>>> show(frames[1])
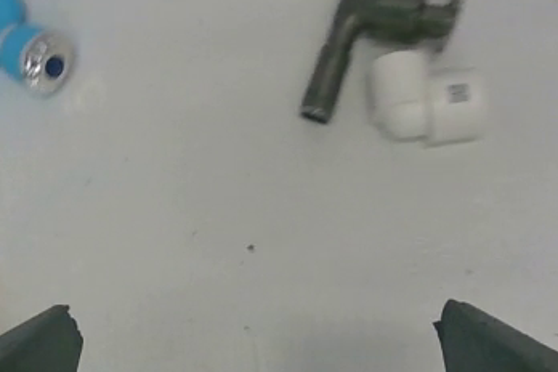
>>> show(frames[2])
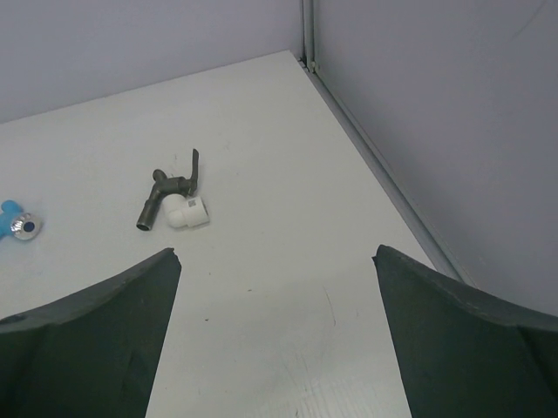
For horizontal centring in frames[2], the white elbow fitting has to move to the right.
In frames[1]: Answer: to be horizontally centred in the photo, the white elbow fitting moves left.
